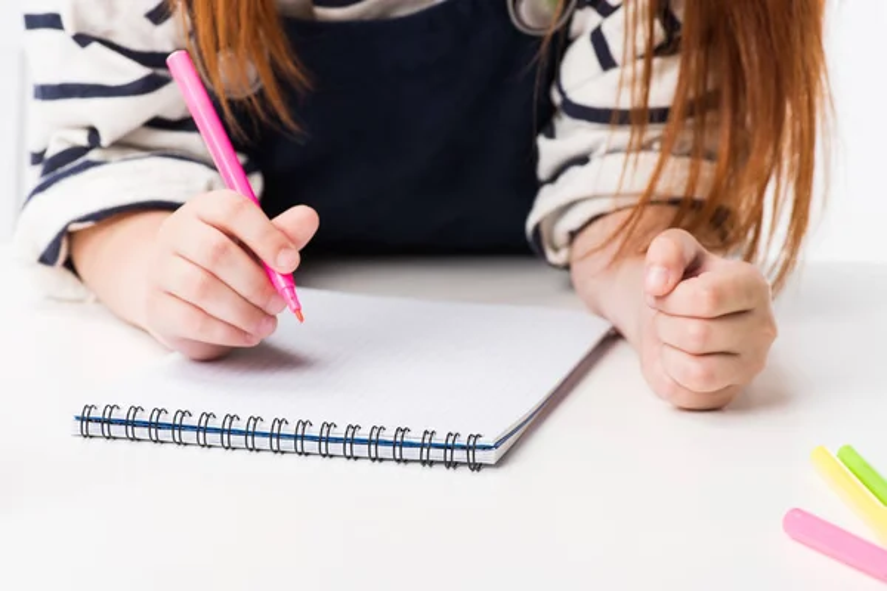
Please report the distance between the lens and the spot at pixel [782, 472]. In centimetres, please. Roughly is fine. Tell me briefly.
72 centimetres from the camera.
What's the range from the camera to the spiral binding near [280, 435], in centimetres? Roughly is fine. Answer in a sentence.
It's roughly 73 centimetres from the lens.
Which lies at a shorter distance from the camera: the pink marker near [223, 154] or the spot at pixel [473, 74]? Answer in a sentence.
The pink marker near [223, 154] is nearer.
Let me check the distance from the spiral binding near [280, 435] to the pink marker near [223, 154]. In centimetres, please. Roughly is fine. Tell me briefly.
Roughly 14 centimetres in a straight line.
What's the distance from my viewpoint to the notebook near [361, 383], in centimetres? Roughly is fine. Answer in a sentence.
I'd say 77 centimetres.
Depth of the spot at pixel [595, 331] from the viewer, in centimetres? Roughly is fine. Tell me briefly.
Looks like 85 centimetres.
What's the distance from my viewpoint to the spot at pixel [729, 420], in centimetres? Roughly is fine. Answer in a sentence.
It's about 77 centimetres away.
